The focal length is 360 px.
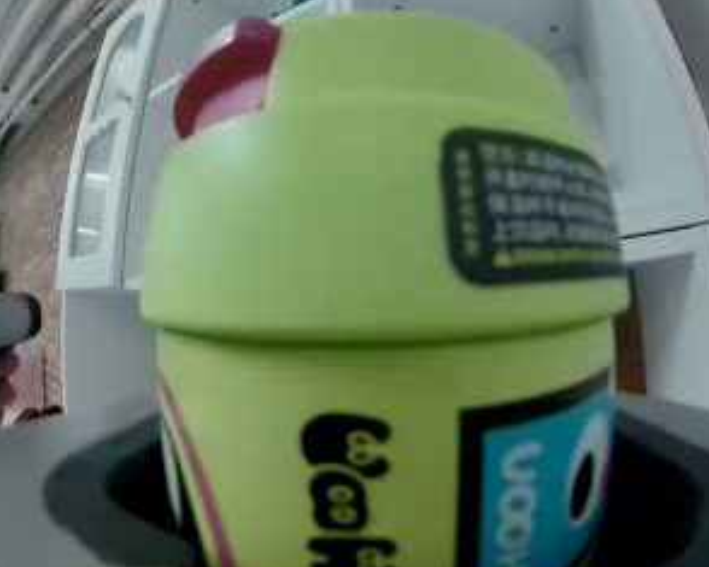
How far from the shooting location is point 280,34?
0.200 ft

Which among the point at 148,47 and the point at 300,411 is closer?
the point at 300,411

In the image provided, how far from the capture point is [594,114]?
0.40 metres

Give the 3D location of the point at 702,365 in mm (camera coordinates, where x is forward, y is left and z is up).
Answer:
(198, -244, -71)

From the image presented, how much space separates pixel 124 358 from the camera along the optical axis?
2.546 feet

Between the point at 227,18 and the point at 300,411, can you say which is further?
the point at 227,18

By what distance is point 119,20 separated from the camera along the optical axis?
663mm

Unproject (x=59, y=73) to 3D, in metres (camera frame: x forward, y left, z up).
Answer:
(1.603, 1.780, 1.130)

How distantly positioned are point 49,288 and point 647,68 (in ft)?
7.02

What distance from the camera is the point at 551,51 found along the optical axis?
1.388ft

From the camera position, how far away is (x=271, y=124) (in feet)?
0.18

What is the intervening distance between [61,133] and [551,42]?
2370mm

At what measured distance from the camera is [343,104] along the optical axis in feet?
0.17

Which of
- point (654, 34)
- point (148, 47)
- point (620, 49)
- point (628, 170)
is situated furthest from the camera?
point (148, 47)

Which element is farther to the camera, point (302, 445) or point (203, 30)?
point (203, 30)

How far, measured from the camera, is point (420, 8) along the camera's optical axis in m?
0.36

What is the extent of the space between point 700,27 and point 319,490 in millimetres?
702

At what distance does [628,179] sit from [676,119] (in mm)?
163

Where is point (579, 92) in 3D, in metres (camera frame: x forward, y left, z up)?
(0.413, -0.322, 0.261)

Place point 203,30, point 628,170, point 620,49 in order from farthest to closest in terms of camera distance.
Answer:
point 203,30 → point 628,170 → point 620,49

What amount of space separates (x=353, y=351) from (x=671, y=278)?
0.33 m

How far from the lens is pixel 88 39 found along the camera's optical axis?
1.38 metres

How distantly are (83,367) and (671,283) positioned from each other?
37.89 inches
